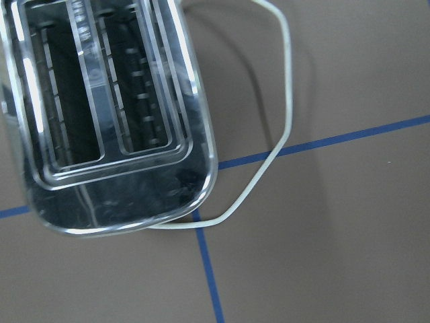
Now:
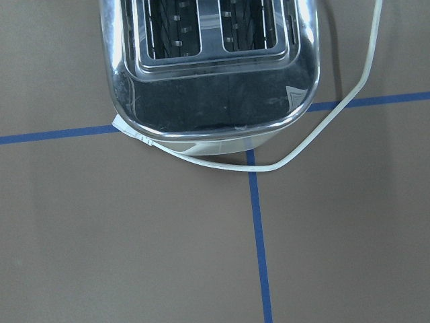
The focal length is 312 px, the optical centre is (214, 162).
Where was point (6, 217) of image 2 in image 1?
out of view
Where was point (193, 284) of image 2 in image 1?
out of view
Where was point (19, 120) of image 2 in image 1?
out of view
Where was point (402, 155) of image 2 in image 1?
[335, 193]
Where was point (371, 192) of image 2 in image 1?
[312, 232]
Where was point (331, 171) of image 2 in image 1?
[273, 217]
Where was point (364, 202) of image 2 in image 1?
[307, 242]
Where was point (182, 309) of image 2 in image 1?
out of view
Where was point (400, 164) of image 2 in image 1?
[335, 202]
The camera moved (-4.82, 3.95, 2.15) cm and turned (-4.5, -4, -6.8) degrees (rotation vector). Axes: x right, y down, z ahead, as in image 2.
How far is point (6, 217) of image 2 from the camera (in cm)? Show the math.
Match in image 1: out of view, so can't triangulate
Depth by eye ≈ 40.3 cm
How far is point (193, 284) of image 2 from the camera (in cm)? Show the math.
Match in image 1: out of view, so can't triangulate
Depth by eye ≈ 39.3 cm
